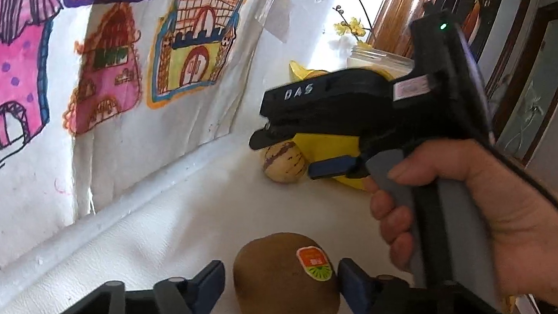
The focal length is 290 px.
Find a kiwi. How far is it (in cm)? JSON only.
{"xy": [287, 286], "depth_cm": 12.6}
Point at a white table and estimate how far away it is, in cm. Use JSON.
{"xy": [142, 230], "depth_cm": 17.6}
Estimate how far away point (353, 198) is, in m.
0.322
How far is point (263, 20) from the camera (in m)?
0.224
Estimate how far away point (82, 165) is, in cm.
11.2
